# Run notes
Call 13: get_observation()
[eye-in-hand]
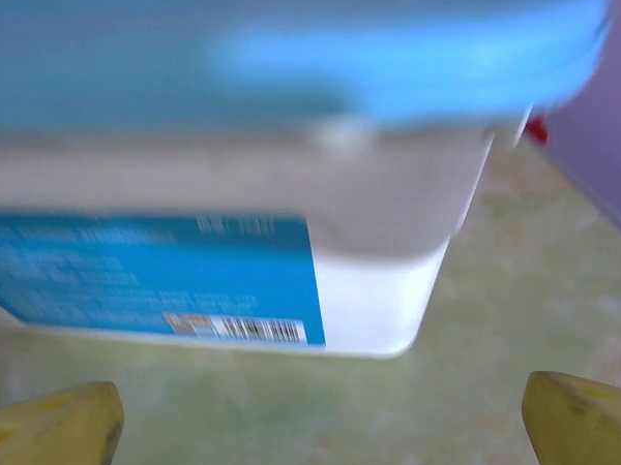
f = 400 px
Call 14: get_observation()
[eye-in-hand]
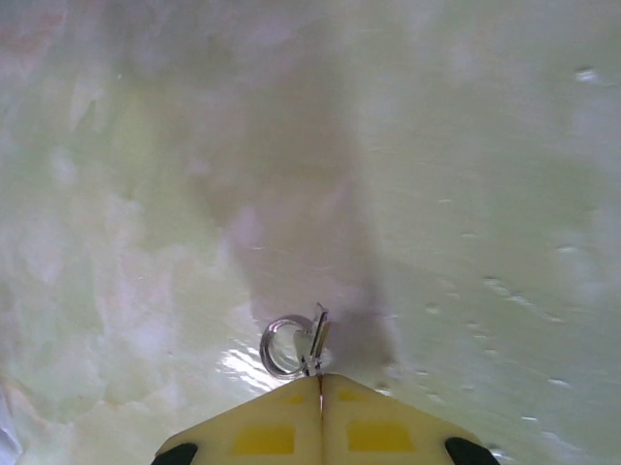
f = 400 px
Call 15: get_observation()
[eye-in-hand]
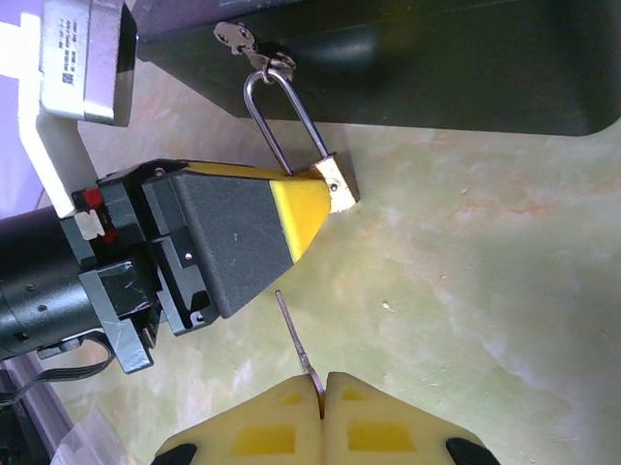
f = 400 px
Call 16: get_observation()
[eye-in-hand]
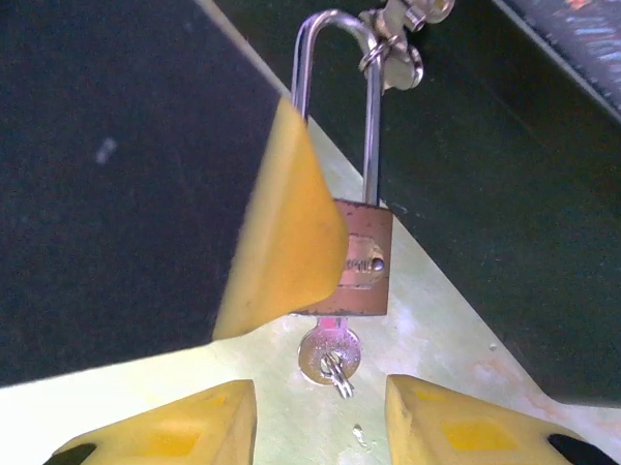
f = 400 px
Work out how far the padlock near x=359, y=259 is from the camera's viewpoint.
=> ~9.0 centimetres
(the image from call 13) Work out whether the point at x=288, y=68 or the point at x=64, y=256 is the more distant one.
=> The point at x=64, y=256
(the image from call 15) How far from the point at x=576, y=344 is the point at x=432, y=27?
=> ~10.4 centimetres
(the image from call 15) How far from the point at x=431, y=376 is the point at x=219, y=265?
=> ~8.9 centimetres
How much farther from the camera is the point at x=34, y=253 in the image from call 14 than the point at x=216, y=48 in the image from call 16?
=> 9.8 centimetres
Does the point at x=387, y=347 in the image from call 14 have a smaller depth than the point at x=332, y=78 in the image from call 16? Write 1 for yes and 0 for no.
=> 1
